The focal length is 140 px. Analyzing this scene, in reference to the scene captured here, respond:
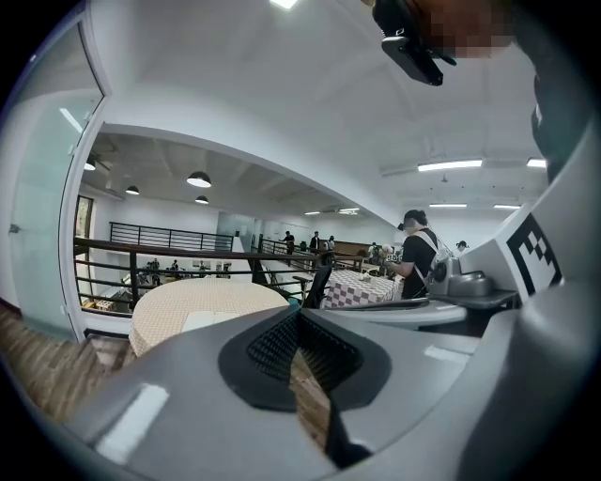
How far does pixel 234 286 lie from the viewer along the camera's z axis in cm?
120.1

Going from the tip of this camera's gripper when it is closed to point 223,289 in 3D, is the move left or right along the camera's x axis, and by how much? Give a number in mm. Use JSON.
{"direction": "left", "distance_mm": 650}

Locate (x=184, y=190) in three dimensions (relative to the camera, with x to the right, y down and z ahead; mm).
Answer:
(-5973, -2451, 5957)

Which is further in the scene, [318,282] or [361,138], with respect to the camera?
[361,138]

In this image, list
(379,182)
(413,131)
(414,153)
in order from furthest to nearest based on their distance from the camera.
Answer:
(379,182)
(414,153)
(413,131)

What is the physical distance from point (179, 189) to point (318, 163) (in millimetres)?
7398

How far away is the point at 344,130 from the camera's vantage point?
2.875 meters

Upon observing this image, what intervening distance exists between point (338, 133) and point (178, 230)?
835.9cm

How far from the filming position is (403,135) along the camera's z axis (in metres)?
2.554

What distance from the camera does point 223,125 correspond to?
4.676 feet

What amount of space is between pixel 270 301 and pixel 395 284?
201.6 cm

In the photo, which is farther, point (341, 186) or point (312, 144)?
point (341, 186)

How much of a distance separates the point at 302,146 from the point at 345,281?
237.4cm

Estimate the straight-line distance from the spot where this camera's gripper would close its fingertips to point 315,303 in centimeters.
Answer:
152.4

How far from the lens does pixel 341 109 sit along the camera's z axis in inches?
90.39

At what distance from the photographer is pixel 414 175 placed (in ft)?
12.650

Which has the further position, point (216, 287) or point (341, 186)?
point (341, 186)

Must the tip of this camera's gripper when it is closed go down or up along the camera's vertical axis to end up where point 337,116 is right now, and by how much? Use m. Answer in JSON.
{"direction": "up", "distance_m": 2.722}

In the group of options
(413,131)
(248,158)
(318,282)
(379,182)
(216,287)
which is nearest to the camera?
(216,287)

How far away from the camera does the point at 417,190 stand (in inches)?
184.79

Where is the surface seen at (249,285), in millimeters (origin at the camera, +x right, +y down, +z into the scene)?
(-489, 464, 1292)

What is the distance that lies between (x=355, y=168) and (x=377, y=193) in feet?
4.729

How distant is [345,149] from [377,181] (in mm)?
1919

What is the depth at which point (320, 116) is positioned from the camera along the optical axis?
249.9cm

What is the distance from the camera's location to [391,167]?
395.0 cm

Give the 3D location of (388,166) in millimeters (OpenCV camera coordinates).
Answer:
(2928, -2341, 3954)

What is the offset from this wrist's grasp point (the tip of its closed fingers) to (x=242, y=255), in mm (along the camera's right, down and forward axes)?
(-744, 175, 1638)
